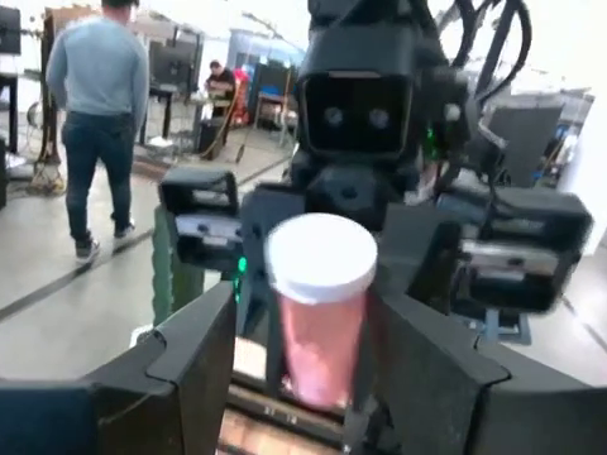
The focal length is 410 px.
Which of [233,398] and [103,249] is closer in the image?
[233,398]

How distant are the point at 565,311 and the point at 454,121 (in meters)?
4.135

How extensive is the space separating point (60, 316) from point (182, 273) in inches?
76.74

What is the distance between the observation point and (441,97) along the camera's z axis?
22.7cm

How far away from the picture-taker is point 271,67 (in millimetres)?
5616

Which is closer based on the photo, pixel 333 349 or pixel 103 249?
pixel 333 349

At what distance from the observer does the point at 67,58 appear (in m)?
2.194

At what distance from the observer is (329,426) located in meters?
0.637

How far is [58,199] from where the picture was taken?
3.410m

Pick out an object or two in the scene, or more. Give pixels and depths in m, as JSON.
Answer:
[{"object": "person", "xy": [105, 115], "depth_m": 2.329}]

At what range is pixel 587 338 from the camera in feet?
10.797

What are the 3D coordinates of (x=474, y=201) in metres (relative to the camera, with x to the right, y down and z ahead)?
(0.084, -0.013, 0.209)

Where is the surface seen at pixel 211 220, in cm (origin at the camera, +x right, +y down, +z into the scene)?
(-5.2, -0.4, 22.9)

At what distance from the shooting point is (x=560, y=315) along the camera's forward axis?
3570mm

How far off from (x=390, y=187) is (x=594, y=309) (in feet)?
14.850

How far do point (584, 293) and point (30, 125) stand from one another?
5673 millimetres

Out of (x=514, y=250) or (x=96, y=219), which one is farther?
(x=96, y=219)

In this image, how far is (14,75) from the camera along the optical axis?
3271 mm
